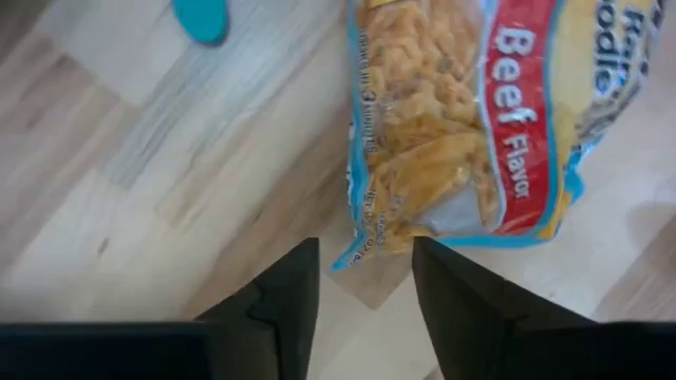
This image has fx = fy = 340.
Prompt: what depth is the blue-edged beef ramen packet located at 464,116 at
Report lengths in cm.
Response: That's 9.5cm.

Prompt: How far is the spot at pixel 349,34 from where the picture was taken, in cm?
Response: About 13.4cm from the camera.

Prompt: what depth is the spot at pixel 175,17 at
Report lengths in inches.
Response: Looks like 4.9in.

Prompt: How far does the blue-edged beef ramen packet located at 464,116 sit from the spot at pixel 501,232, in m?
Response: 0.039m or so.

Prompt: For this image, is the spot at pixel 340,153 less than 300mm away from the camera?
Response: yes

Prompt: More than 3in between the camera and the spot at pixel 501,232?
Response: yes

